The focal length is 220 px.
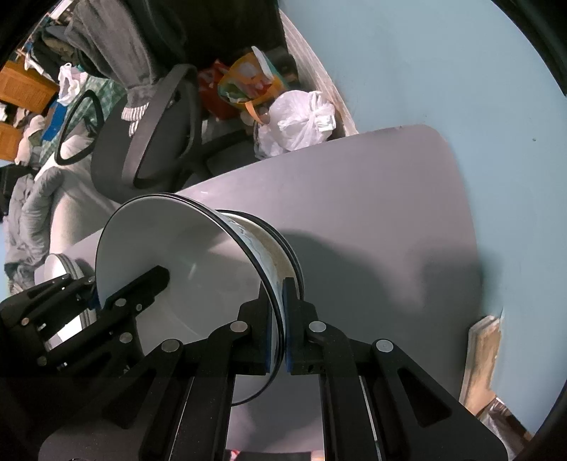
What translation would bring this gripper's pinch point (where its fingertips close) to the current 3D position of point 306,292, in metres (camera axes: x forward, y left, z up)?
(0.065, -0.028, -0.019)

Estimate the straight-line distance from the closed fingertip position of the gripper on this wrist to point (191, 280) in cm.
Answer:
6.1

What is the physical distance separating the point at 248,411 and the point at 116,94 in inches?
60.32

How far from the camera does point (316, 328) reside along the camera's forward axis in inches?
3.11

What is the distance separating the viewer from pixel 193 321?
143 millimetres

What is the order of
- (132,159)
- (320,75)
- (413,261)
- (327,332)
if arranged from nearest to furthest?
(327,332), (413,261), (132,159), (320,75)

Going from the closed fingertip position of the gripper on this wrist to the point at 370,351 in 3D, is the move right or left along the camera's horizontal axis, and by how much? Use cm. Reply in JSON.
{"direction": "right", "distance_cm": 3.5}

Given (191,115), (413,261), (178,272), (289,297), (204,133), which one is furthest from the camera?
(204,133)

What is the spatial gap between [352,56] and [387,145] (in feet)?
0.83

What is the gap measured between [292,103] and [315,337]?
0.58m

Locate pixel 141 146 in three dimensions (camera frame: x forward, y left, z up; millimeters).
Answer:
(307, 230, 147)

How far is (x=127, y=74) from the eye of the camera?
42.0 cm

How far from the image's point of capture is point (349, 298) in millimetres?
186

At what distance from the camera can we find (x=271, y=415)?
196 mm

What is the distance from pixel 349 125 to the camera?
47.5 centimetres

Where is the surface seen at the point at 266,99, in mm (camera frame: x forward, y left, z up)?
(622, 27, 429)

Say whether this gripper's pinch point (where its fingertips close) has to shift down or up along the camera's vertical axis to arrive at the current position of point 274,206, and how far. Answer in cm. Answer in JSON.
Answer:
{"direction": "up", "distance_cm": 6.0}

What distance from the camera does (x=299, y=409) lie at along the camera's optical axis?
0.19m

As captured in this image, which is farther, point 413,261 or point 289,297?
point 413,261

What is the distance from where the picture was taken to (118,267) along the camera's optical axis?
0.356 ft

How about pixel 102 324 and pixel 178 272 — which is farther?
pixel 178 272

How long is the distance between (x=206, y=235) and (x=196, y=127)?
1.416 ft

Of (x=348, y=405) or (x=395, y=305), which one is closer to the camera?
(x=348, y=405)

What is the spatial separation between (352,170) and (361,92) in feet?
0.88

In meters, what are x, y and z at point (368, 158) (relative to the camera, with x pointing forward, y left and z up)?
(0.184, -0.088, 0.069)

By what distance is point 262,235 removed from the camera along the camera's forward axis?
137 mm

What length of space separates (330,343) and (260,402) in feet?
0.68
